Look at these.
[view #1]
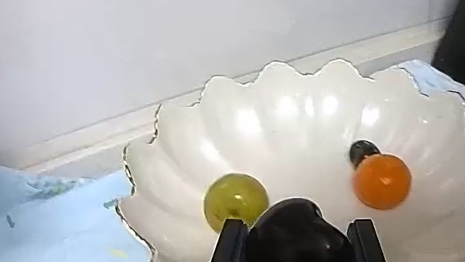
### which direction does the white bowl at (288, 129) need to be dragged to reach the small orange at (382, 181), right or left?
Right

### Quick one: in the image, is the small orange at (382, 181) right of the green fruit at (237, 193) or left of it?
Right

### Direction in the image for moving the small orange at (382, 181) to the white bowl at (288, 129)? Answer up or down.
Up

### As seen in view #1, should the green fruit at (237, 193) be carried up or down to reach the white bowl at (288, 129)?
Up

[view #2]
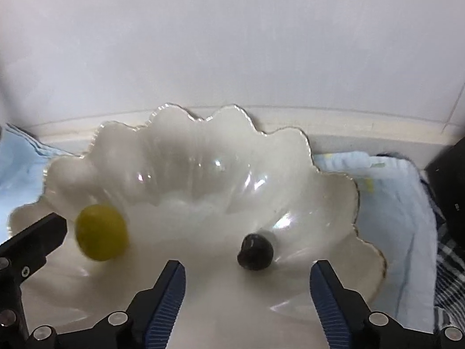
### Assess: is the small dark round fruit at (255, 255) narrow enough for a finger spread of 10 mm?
No

